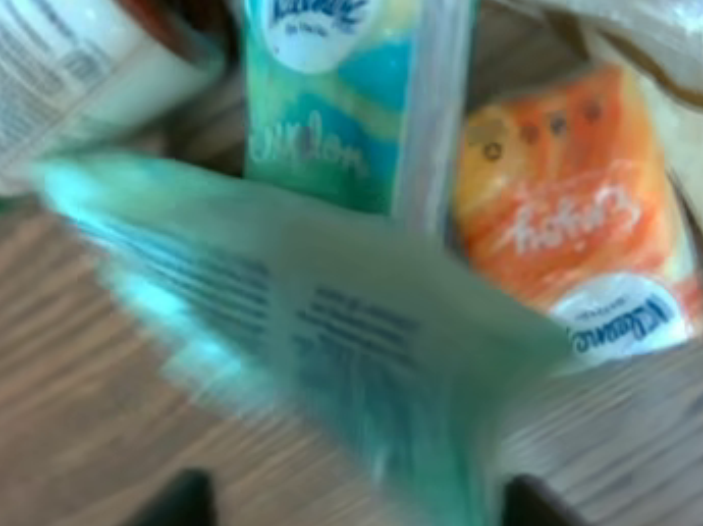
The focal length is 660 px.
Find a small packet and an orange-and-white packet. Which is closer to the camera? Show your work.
Small packet: at (359, 21), depth ~ 14.0 cm
Orange-and-white packet: at (571, 227), depth ~ 16.6 cm
Comparison: 14.0 < 16.6
Answer: small packet
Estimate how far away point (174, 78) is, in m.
0.137
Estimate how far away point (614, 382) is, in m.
0.208
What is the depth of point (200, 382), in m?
0.216
